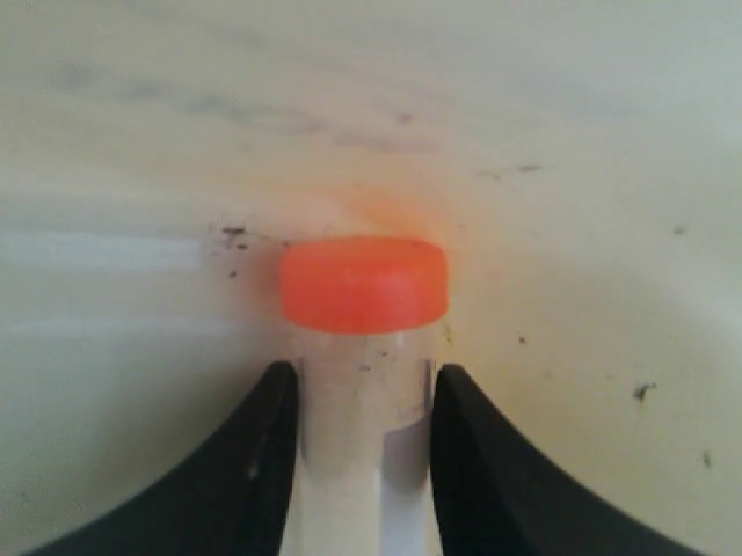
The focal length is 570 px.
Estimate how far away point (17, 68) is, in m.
0.091
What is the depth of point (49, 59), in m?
0.093
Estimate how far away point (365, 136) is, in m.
0.123
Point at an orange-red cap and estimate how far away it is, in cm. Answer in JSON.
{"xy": [343, 284], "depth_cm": 9.1}
